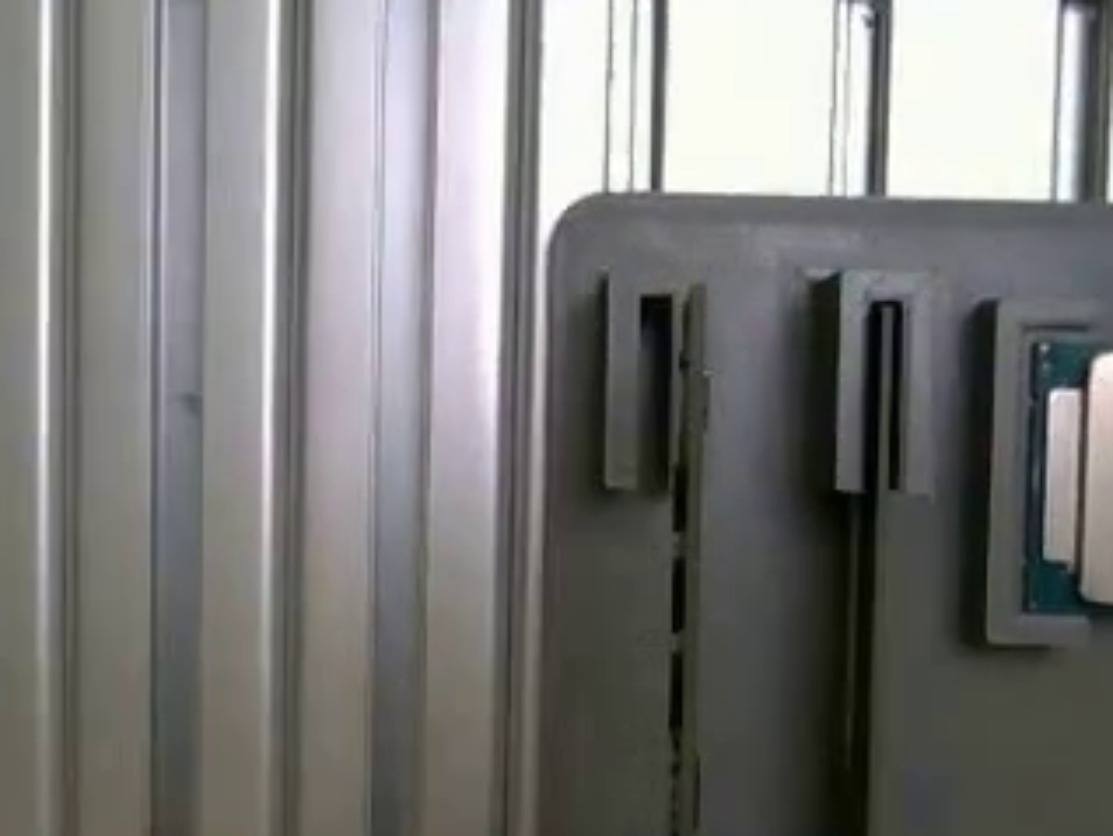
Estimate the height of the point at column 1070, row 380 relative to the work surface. 21 mm.
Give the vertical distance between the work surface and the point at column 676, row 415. 19 mm.
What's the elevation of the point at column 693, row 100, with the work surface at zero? 0 mm.
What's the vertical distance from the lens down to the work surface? 246 mm.
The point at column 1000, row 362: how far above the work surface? 19 mm.
